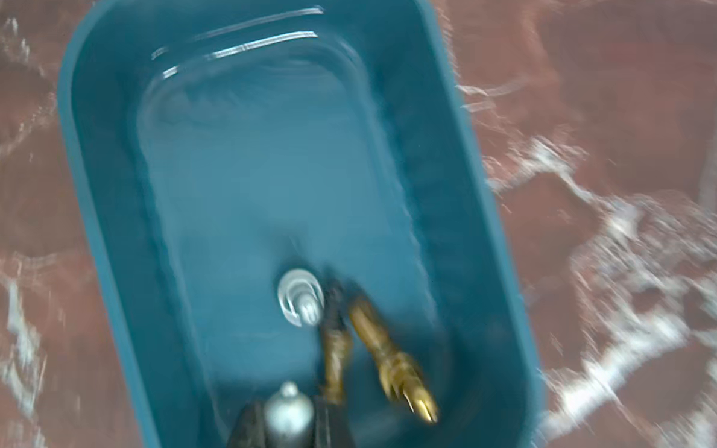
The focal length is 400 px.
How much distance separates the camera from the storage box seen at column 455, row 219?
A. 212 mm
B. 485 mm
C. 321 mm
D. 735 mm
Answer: A
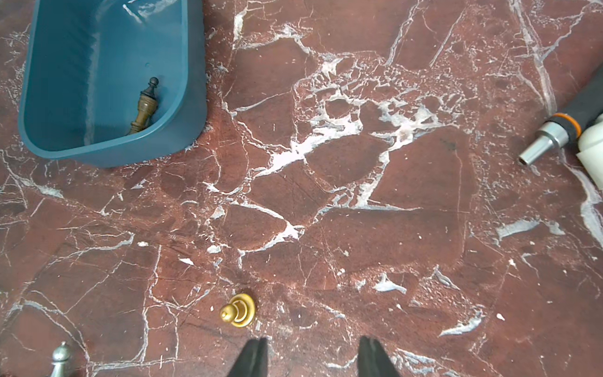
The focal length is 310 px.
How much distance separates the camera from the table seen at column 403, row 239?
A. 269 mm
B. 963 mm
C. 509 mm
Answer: A
